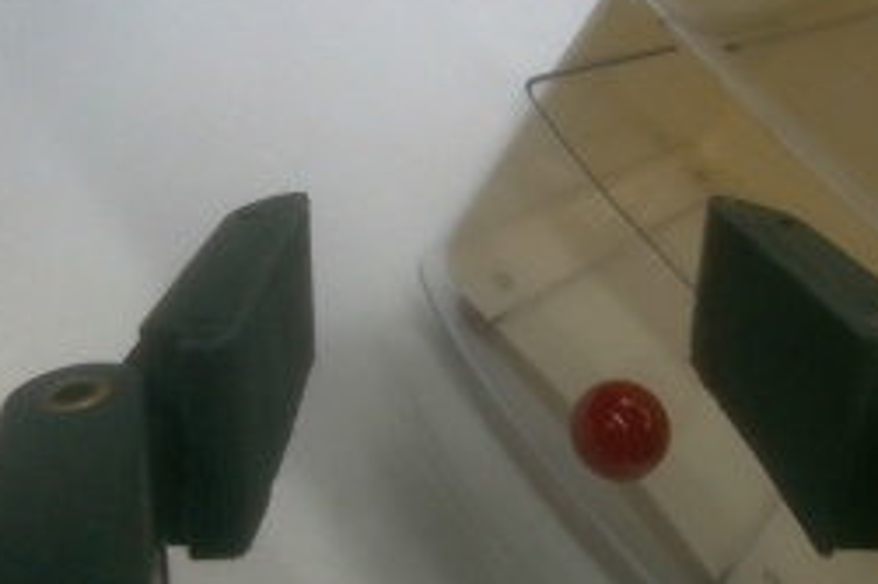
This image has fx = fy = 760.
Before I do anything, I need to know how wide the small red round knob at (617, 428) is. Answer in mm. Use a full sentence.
The small red round knob at (617, 428) is roughly 17 millimetres across.

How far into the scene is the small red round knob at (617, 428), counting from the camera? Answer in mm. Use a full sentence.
Relative to the camera, the small red round knob at (617, 428) sits at a depth of 133 millimetres.

